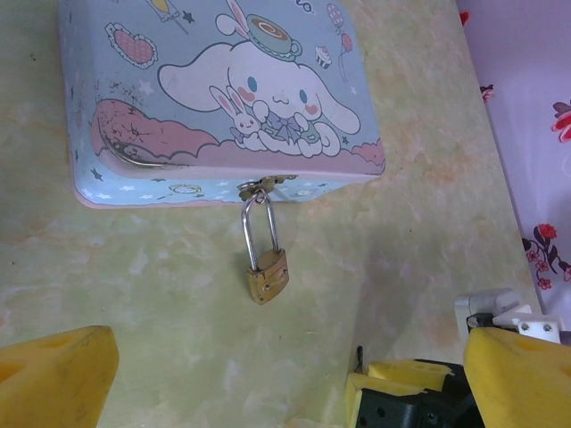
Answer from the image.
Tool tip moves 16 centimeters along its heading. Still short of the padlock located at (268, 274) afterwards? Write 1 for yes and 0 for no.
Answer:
0
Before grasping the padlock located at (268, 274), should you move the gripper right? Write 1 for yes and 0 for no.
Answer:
0
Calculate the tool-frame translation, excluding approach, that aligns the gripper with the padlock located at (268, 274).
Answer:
1.3 centimeters left, then 6.7 centimeters down
